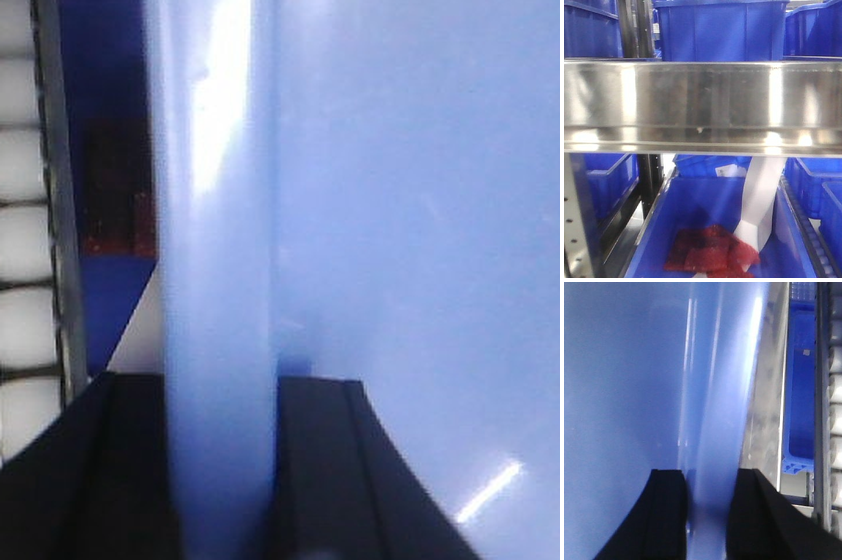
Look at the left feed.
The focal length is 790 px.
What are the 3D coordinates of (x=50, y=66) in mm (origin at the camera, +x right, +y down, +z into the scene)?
(-105, -98, 352)

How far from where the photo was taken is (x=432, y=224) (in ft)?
0.523

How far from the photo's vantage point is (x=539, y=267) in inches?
6.49

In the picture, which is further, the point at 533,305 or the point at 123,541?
the point at 533,305

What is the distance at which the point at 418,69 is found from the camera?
0.502 feet

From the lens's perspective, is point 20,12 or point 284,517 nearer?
point 284,517

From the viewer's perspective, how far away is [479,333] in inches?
6.60

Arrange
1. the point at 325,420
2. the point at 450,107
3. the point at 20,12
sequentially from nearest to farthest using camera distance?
1. the point at 325,420
2. the point at 450,107
3. the point at 20,12

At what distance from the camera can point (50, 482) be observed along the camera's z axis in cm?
8.1

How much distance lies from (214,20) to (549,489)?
0.134 meters

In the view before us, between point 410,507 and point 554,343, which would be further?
point 554,343

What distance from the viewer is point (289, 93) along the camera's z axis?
152mm

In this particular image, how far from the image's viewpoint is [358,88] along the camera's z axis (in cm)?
15.4

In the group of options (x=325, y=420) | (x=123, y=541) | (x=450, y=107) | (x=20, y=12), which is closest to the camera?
(x=123, y=541)

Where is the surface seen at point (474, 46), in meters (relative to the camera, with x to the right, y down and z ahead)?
(0.037, -0.045, 0.155)

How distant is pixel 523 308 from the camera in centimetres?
16.7

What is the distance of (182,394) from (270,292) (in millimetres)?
16

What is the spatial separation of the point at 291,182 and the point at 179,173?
0.231 ft

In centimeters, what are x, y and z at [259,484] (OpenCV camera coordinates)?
(-0.3, 2.4, 9.4)

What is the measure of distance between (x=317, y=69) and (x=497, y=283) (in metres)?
0.056

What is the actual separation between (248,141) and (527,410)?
109mm

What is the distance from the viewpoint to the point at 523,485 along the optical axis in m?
0.174
